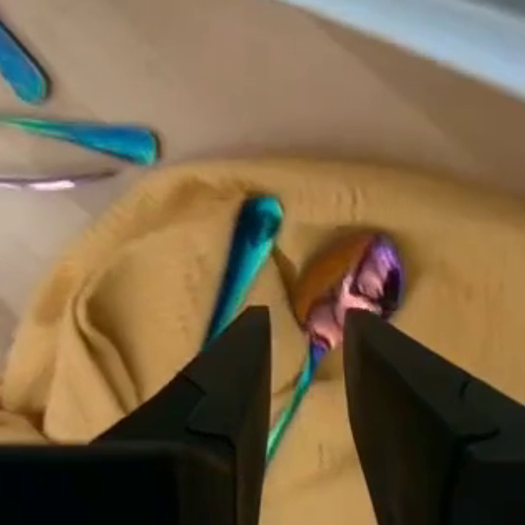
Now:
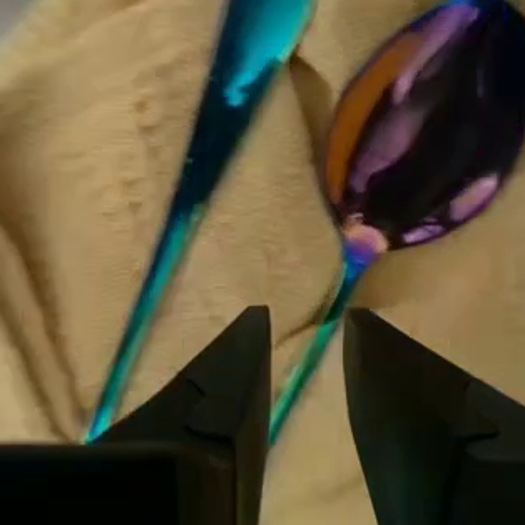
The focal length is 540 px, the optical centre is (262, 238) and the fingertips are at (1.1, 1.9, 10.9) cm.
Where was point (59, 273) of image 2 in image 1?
[142, 362]
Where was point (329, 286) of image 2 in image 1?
[299, 366]
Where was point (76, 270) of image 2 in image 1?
[152, 360]
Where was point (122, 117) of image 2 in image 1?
[177, 281]
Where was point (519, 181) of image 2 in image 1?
[398, 317]
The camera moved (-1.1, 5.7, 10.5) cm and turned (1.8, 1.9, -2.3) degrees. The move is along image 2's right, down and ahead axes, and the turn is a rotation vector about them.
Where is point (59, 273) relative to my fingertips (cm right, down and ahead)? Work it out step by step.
In image 1: (142, 362)
Lens distortion: small
With the camera's turn undone = (142, 362) rotated by (-1.8, -1.9, 2.3) degrees = (117, 376)
Shift in y = 376 - 273 = 103 px
Pixels from centre = 376 - 238 = 138 px
Depth = (focal length · move down - pixels from centre · move ahead) / shift = (540 · 5.7 - 138 · 10.5) / 103 = (3078 - 1449) / 103 = 1629 / 103 = 15.8 cm
Right of the camera = (x - centre x) · depth / focal length = (59 - 262) · 15.8 / 540 = -5.9 cm
Down from the camera = (y - centre y) · depth / focal length = (273 - 238) · 15.8 / 540 = 1.0 cm
Offset = (right, down, depth) - fingertips = (-5.9, 1.0, 15.8) - (1.1, 1.9, 10.9) = (-7.0, -0.9, 4.9) cm
Between the fingers? no
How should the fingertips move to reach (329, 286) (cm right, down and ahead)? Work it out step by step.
In image 1: (299, 366)
Lens distortion: small
With the camera's turn undone = (299, 366) rotated by (-1.8, -1.9, 2.3) degrees = (276, 385)
Shift in y = 385 - 286 = 99 px
Pixels from centre = 385 - 238 = 147 px
Depth = (focal length · move down - pixels from centre · move ahead) / shift = (540 · 5.7 - 147 · 10.5) / 99 = (3078 - 1543.5) / 99 = 1534.5 / 99 = 15.5 cm
Right of the camera = (x - centre x) · depth / focal length = (329 - 262) · 15.5 / 540 = 1.9 cm
Down from the camera = (y - centre y) · depth / focal length = (286 - 238) · 15.5 / 540 = 1.4 cm
Offset = (right, down, depth) - fingertips = (1.9, 1.4, 15.5) - (1.1, 1.9, 10.9) = (0.8, -0.5, 4.6) cm
Between the fingers? no
